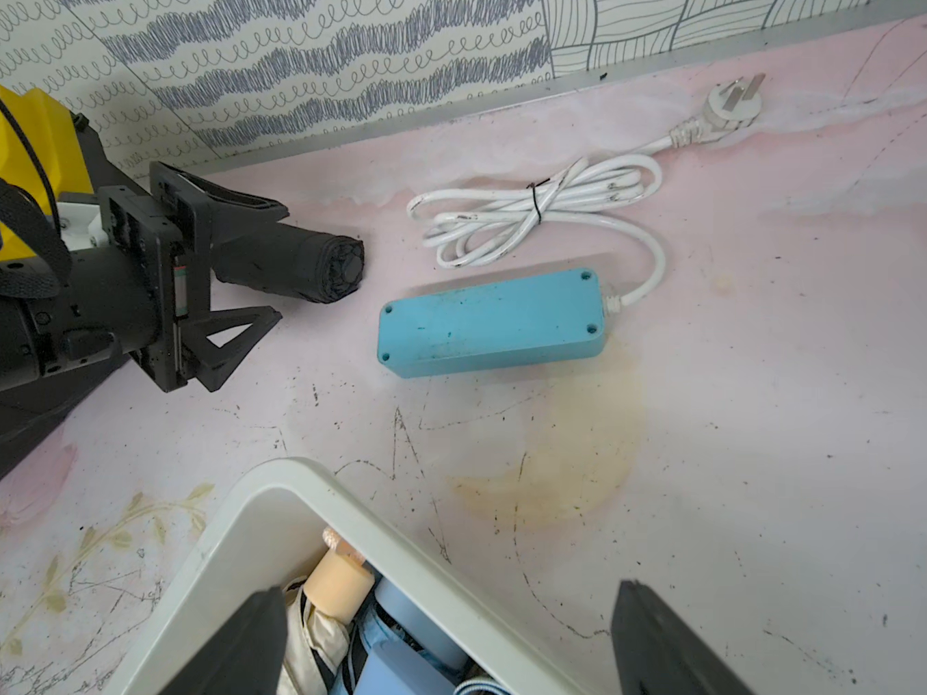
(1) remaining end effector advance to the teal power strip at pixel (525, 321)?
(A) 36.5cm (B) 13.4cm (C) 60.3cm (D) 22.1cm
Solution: D
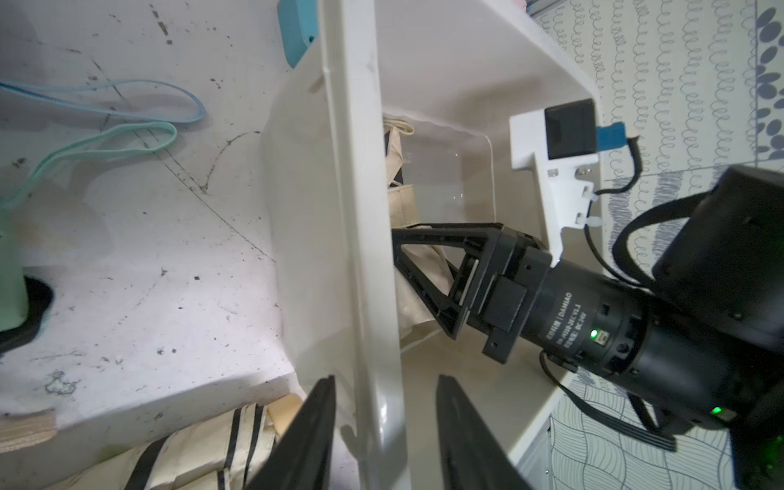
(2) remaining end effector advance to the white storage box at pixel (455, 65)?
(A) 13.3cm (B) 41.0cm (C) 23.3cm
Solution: A
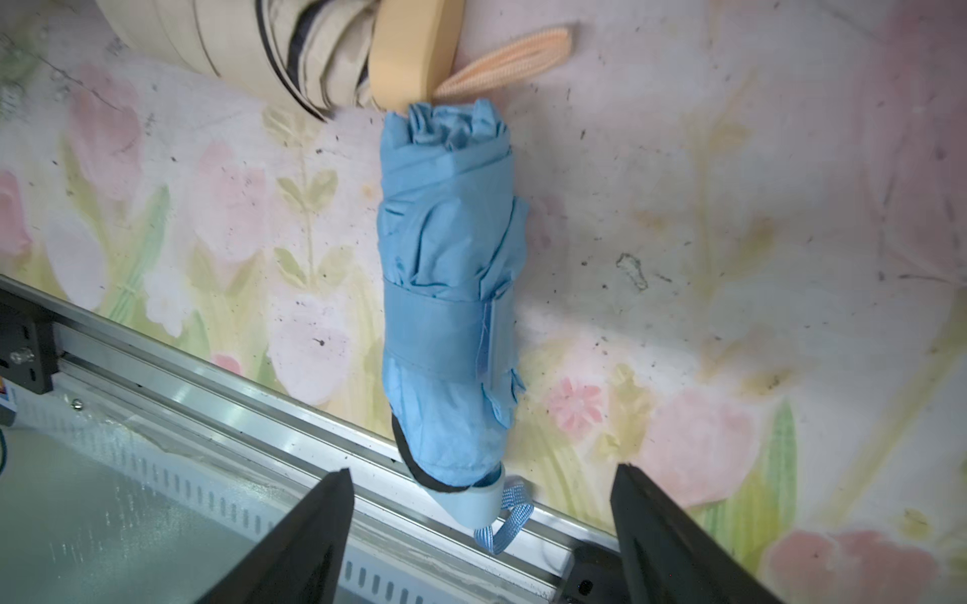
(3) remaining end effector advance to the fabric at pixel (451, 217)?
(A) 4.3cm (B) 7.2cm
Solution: A
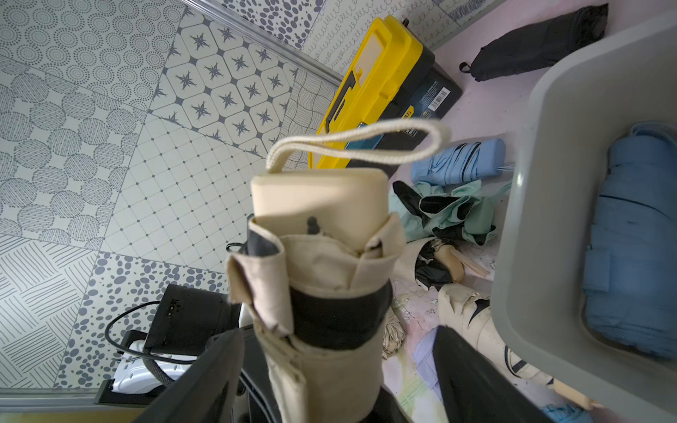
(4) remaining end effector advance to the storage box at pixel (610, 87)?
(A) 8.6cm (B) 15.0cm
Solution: B
